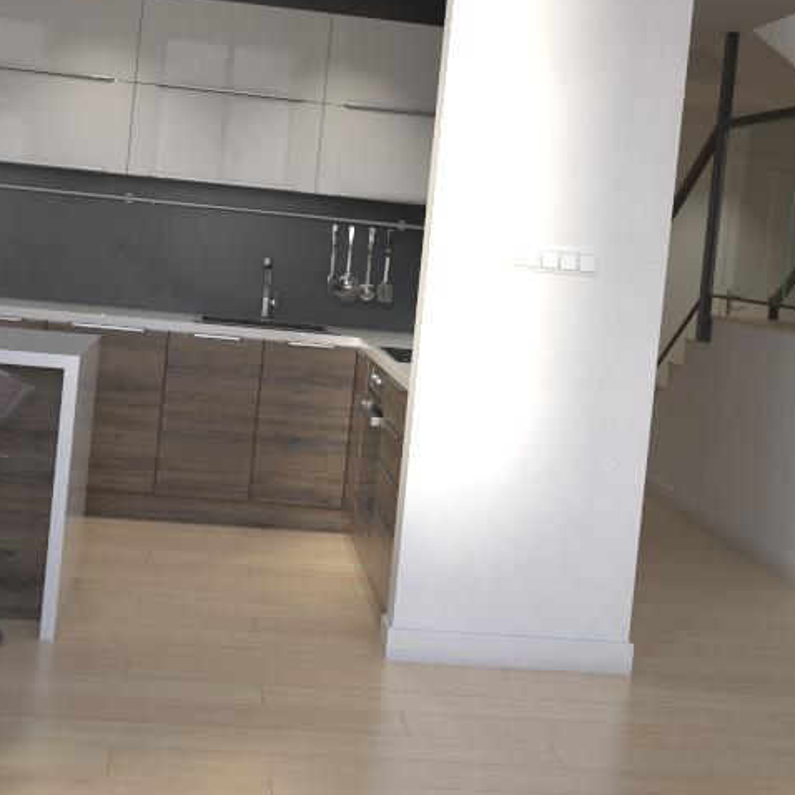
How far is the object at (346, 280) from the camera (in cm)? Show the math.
Edges: (351, 224), (351, 303)
Physical span ≈ 36.9 cm
Span in the image = 303 - 224 = 79 px
Focal length ≈ 1470 px
Distance from the camera = focal length * physical span / span in the image = 1470 * 36.9 / 79 = 686.6 cm
